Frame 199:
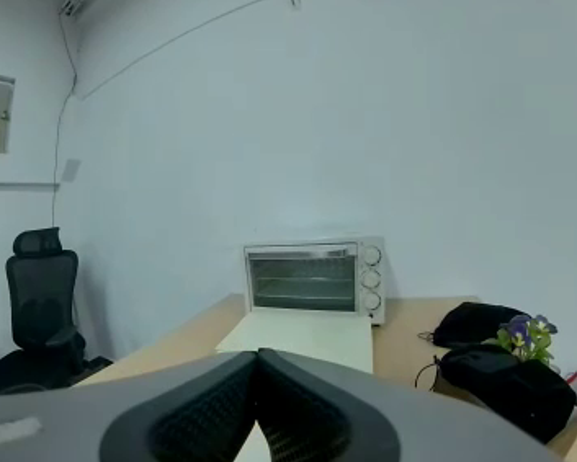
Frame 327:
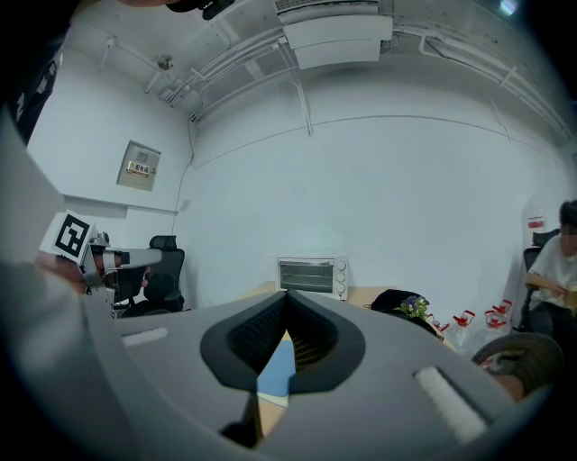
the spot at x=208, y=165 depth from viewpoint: 1523 mm
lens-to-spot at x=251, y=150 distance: 1286 mm
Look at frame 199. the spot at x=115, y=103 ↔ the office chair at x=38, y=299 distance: 1282 mm
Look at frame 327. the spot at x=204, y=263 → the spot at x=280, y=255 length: 1153 mm
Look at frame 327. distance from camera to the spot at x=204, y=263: 1415 mm
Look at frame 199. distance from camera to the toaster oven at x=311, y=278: 702 mm
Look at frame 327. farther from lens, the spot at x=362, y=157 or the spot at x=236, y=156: The spot at x=236, y=156
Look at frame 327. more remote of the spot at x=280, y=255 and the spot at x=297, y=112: The spot at x=297, y=112
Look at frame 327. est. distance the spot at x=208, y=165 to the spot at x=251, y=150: 679 mm
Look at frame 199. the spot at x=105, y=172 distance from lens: 1277 mm
